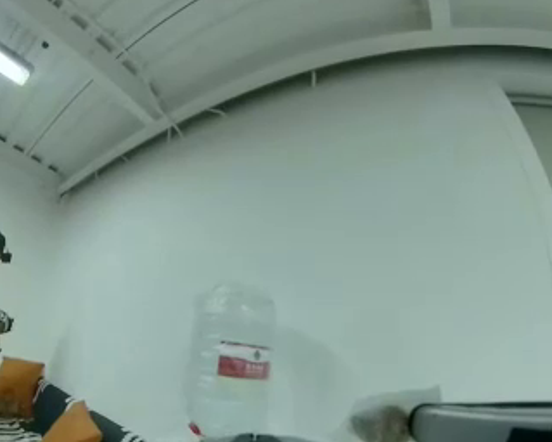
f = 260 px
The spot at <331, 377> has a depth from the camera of 0.75m.
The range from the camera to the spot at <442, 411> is 0.09m.
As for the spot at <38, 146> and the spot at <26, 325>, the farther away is the spot at <38, 146>.
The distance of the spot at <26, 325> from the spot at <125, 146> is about 2.09m.
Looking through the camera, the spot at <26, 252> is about 2.22m away.
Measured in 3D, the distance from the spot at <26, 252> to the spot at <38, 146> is 1.18m.
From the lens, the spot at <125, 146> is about 2.21m away.
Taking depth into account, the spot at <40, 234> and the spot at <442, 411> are 3.61m apart.
